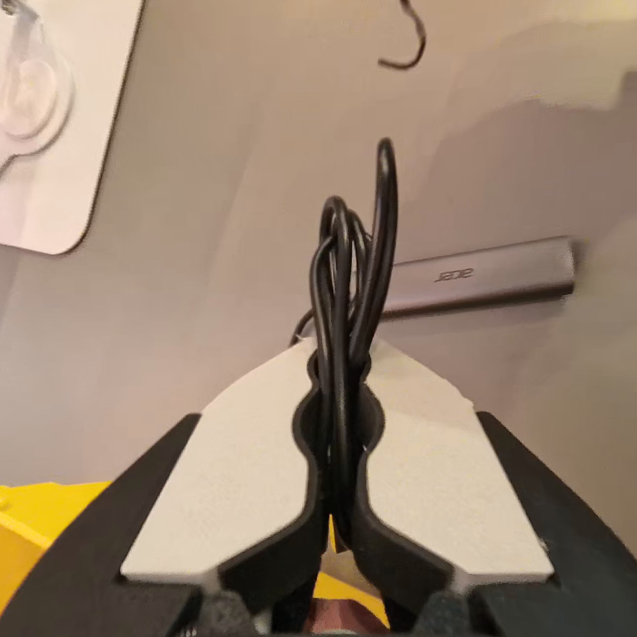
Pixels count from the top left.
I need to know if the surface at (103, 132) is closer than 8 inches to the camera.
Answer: No.
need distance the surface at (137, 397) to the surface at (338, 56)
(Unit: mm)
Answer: ~256 millimeters.
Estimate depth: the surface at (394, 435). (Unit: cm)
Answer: ~8.4 centimeters.
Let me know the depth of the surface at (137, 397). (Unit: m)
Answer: ~0.298 meters.
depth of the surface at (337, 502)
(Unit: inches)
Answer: ~3.7 inches.
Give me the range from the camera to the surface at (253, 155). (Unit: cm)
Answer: ~30.0 centimeters.
